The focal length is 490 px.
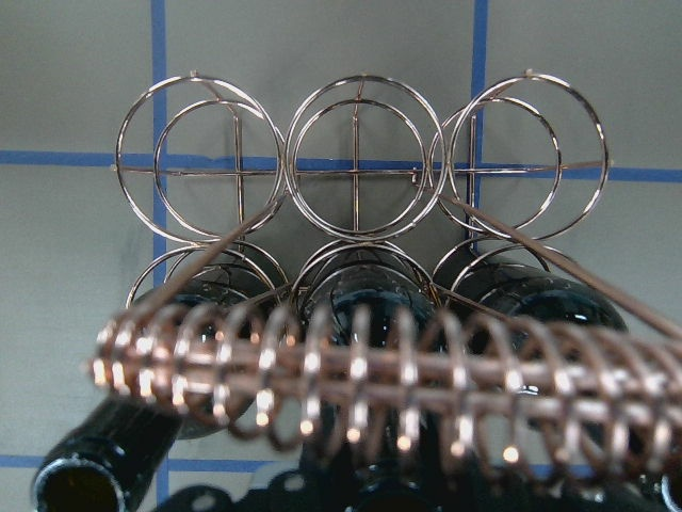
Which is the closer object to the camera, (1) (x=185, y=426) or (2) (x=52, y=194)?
(1) (x=185, y=426)

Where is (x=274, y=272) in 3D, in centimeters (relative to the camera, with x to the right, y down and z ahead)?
(-5.5, 1.5, 37.3)

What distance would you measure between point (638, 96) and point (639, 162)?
0.049m

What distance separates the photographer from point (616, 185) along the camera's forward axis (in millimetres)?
373

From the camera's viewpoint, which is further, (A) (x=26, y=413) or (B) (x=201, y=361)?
(A) (x=26, y=413)

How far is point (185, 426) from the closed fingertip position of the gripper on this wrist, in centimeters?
9.2

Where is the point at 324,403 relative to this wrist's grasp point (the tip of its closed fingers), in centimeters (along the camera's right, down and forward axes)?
(-2.1, 0.5, 5.2)

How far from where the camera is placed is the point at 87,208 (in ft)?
1.207

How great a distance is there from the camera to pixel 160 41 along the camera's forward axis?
0.356 m

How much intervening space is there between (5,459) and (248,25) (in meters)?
0.385

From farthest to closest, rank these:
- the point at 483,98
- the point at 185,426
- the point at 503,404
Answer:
the point at 483,98 > the point at 185,426 > the point at 503,404

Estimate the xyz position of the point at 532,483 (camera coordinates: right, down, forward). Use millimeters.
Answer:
(49, 61, 129)

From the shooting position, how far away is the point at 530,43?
361mm

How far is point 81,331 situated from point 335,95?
26.3 cm

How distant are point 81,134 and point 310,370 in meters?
0.336

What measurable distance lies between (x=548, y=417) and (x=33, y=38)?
41.4 cm

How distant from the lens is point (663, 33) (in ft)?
1.186

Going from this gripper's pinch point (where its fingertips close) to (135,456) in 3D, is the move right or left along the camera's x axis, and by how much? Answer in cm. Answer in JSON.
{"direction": "left", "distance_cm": 6.8}

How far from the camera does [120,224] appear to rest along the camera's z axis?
0.369 meters

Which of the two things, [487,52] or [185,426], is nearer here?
[185,426]

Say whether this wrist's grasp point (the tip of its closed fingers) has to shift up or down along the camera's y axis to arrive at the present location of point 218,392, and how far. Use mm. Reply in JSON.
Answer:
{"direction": "up", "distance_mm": 26}

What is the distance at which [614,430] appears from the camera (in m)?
0.130

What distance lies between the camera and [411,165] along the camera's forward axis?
36.8 centimetres

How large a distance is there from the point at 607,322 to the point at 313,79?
0.254 meters

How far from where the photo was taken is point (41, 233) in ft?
1.211

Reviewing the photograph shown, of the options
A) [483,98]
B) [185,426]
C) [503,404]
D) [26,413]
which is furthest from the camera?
[26,413]

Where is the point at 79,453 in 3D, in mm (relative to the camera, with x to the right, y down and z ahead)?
(-68, 51, 124)
